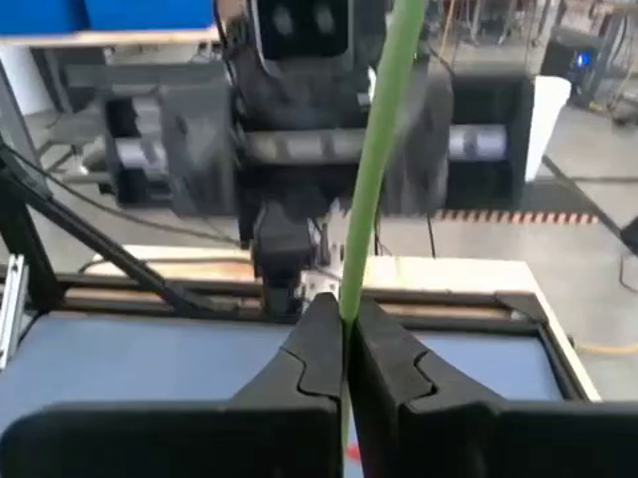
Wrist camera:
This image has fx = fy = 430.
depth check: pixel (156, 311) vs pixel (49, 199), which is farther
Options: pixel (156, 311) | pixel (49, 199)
pixel (156, 311)
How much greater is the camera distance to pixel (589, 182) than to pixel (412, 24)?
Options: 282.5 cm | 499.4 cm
282.5 cm
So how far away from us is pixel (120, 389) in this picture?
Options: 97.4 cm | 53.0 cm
53.0 cm
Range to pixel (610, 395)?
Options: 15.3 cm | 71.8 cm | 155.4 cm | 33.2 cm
155.4 cm
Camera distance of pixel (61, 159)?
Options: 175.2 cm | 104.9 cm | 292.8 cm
292.8 cm
